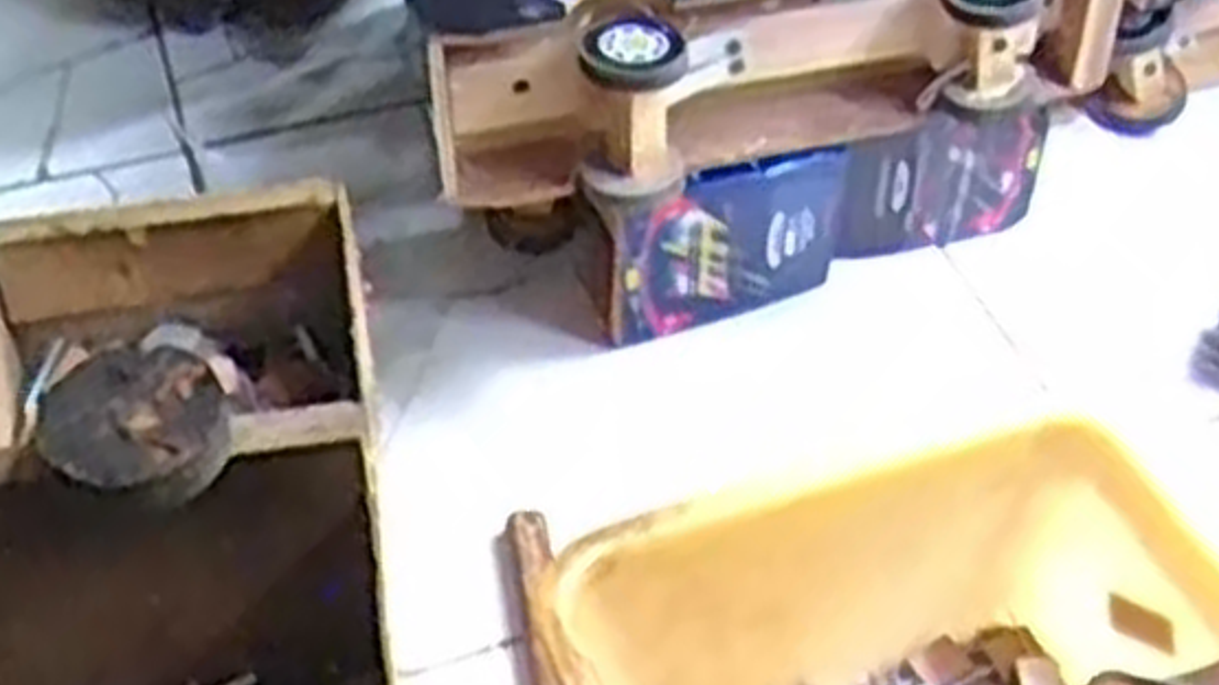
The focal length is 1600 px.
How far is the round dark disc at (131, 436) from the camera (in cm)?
55.2
